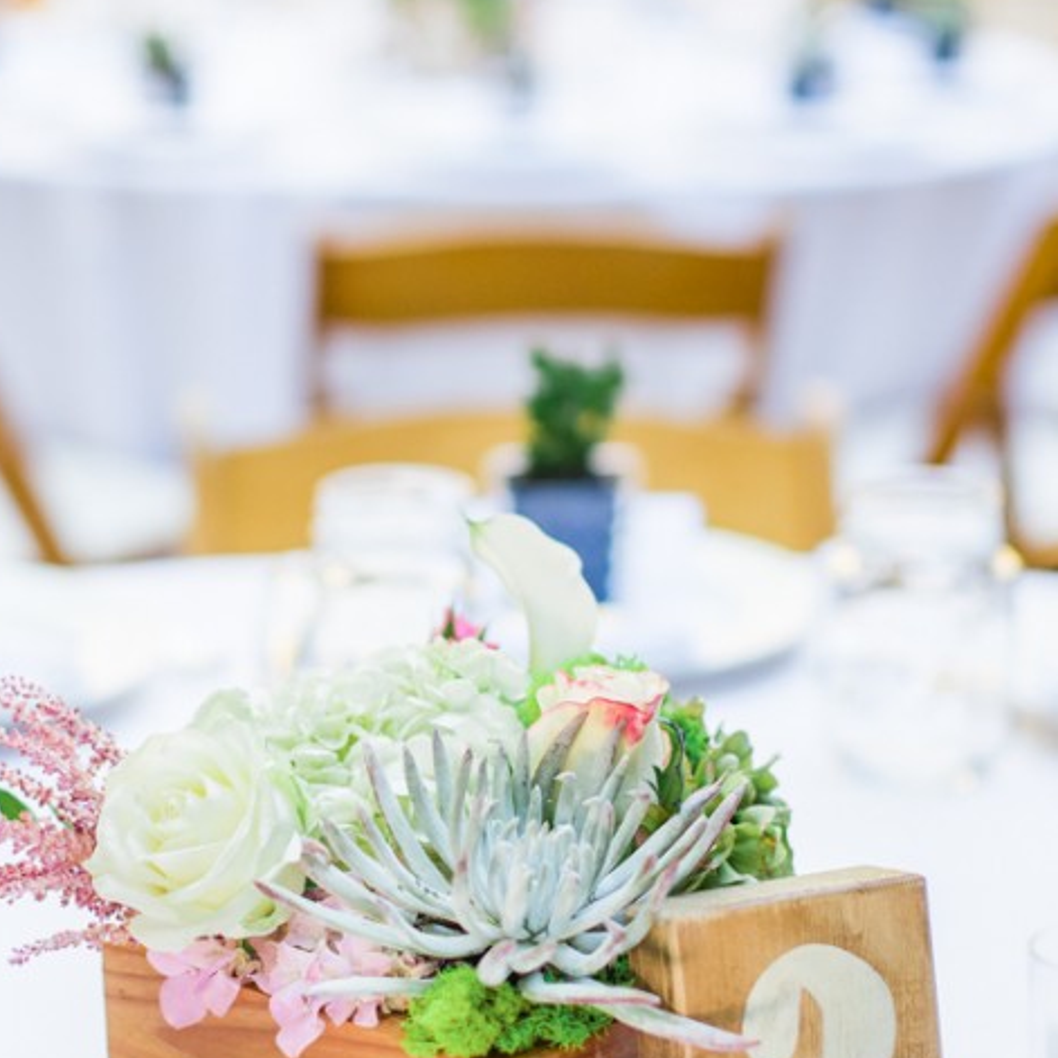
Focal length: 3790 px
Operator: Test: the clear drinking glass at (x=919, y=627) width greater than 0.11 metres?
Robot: No.
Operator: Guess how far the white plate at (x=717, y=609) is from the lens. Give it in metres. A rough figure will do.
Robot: ~2.0 metres.
